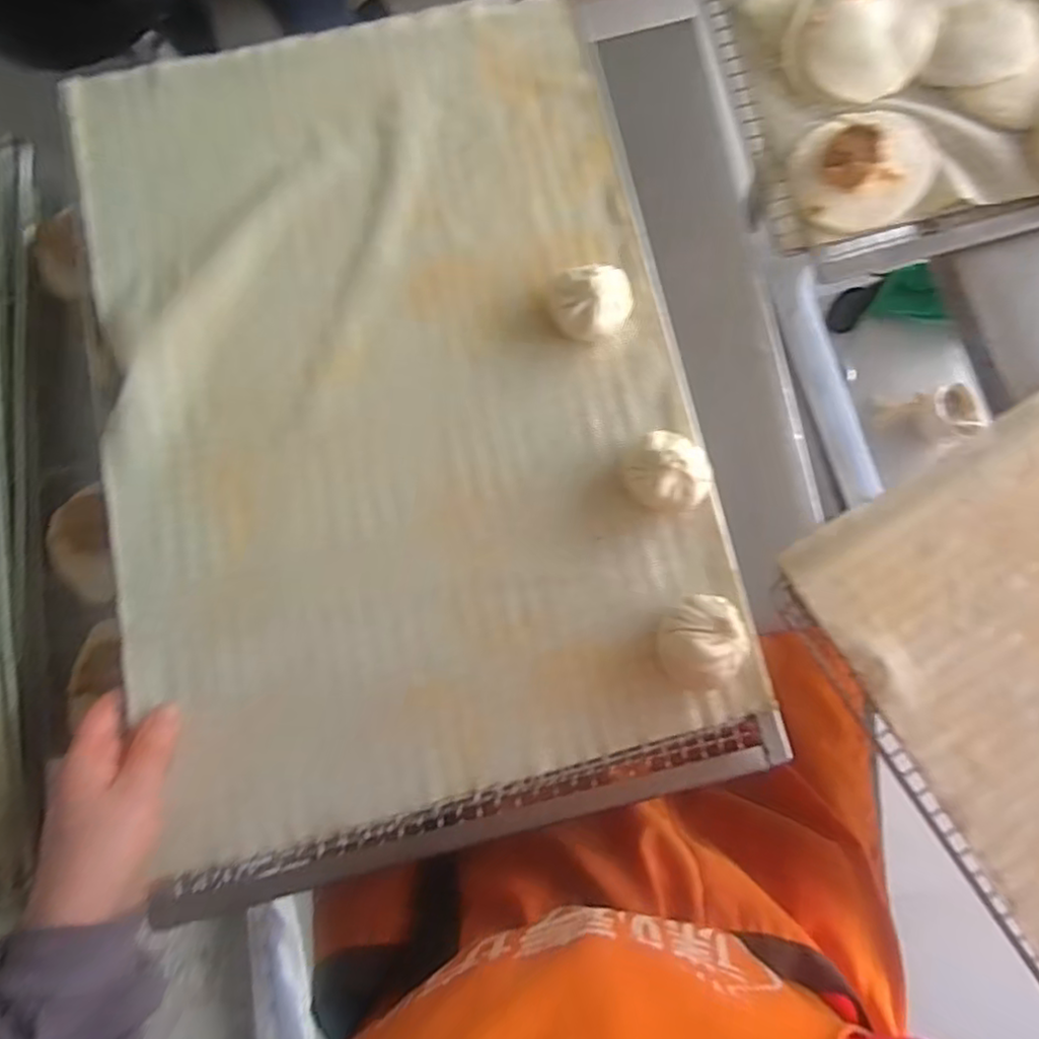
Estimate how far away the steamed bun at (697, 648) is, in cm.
41.4
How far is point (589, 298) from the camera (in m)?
0.446
